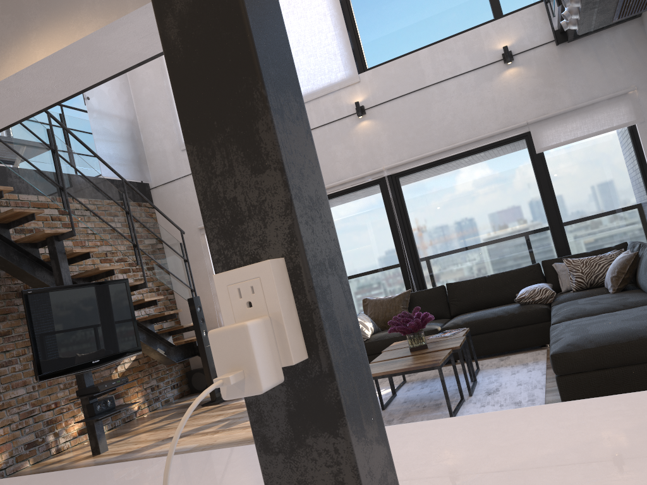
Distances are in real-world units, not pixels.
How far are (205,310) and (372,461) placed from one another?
7.21 meters

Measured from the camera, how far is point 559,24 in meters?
5.57

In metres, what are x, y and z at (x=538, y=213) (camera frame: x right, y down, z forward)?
(2.30, -0.41, 6.00)

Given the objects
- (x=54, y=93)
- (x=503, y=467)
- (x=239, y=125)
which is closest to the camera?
(x=239, y=125)

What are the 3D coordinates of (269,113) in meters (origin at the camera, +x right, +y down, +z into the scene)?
(-0.05, -0.13, 0.52)

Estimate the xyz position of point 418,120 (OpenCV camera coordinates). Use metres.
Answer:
(1.08, -1.48, 6.37)

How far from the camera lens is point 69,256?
17.4 feet

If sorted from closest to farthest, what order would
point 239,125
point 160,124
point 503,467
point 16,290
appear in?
1. point 239,125
2. point 503,467
3. point 16,290
4. point 160,124

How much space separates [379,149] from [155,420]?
394 centimetres

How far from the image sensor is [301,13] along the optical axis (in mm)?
6857

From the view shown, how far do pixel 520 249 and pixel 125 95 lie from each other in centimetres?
556

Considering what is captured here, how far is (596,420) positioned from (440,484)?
24 centimetres

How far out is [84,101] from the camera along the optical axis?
7050 mm

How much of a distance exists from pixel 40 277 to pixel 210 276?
8.22ft

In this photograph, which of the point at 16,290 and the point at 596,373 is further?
the point at 16,290

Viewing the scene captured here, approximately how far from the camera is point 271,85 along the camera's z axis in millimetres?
543

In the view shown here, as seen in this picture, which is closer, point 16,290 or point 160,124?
point 16,290

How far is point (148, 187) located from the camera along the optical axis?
779 centimetres

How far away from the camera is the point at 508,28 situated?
19.6 ft

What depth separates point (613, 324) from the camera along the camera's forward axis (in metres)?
3.09

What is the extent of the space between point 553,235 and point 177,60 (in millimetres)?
5964

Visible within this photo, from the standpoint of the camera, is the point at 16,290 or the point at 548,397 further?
the point at 16,290

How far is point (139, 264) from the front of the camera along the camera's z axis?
19.0 ft
